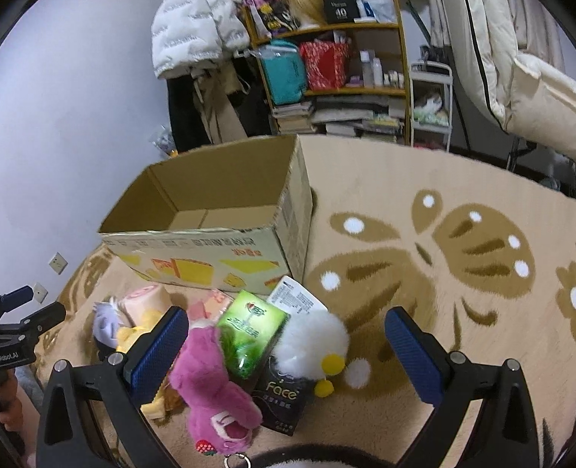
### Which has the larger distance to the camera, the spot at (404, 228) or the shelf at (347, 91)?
shelf at (347, 91)

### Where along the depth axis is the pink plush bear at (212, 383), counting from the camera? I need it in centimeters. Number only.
13.9

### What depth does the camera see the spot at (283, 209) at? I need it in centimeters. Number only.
17.8

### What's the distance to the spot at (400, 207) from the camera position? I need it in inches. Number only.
11.7

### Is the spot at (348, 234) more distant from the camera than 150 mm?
yes

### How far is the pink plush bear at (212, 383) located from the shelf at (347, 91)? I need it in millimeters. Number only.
1134

